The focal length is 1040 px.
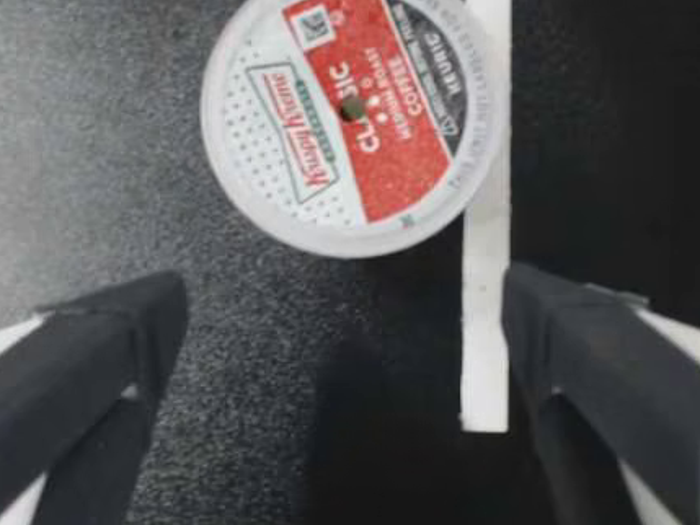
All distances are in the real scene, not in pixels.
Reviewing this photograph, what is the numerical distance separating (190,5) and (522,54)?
0.222 feet

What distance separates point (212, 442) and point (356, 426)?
0.092ft

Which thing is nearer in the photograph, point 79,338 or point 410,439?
point 79,338

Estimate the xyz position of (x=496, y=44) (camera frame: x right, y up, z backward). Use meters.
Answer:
(0.029, 0.043, -0.209)

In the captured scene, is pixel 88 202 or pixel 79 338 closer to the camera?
pixel 79 338

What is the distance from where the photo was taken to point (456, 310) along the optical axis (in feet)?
0.667

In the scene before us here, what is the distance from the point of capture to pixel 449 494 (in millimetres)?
199

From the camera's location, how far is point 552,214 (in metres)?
0.205

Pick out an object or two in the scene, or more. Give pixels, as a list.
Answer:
- capsule (354, 105)

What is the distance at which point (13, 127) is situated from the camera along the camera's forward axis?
0.688ft

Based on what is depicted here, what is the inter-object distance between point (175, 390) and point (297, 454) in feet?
0.089

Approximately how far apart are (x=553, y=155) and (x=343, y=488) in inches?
3.04

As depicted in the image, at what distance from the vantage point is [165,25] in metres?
0.211

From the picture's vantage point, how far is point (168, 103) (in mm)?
209

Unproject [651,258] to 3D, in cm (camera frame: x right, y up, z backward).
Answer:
(5.9, 0.1, -20.4)

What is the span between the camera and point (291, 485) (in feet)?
0.655

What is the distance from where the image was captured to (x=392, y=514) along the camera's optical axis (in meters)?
0.199
